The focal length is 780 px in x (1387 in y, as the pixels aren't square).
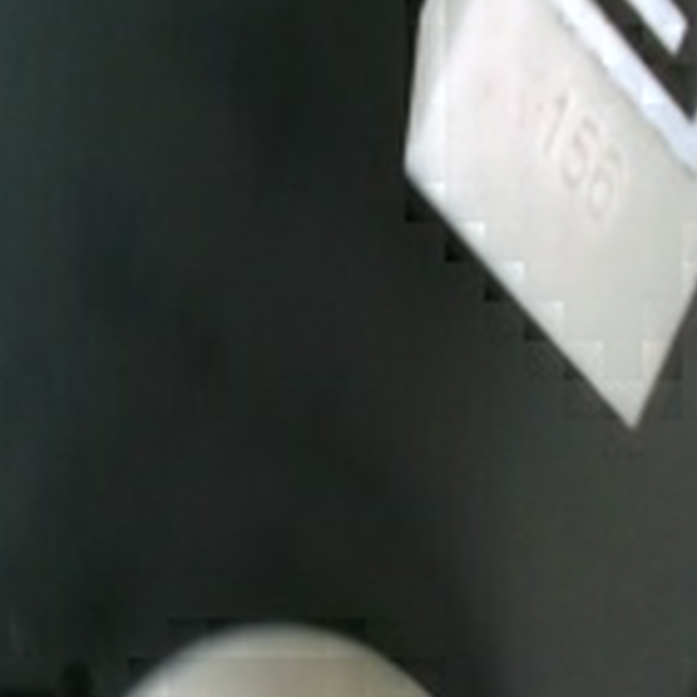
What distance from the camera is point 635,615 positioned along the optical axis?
0.141 meters

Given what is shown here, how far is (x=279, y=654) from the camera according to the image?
0.136m

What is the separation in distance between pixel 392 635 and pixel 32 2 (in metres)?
0.085

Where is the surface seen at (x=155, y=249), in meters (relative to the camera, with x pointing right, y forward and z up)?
(-0.032, 0.130, 0.009)

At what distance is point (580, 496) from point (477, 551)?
0.019 metres

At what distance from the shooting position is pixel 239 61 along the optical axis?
0.409 ft

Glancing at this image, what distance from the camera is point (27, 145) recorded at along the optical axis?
127 mm

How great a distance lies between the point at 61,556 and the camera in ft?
0.455

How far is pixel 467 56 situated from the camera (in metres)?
0.091

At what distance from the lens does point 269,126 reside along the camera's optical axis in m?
0.126

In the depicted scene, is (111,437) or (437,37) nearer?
(437,37)

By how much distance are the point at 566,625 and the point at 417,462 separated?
3.3 cm

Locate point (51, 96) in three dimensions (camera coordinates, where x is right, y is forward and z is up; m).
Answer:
(-0.047, 0.126, 0.023)

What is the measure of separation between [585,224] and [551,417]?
4.4cm

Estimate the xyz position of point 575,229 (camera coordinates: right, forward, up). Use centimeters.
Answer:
(2.8, 9.5, 0.8)

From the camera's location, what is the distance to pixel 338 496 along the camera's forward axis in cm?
13.7

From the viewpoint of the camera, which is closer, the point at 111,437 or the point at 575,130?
the point at 575,130

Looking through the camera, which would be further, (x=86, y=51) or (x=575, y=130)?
(x=86, y=51)

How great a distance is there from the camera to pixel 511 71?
3.61 inches

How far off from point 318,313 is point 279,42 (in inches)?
1.02

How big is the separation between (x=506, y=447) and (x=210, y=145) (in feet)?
0.191
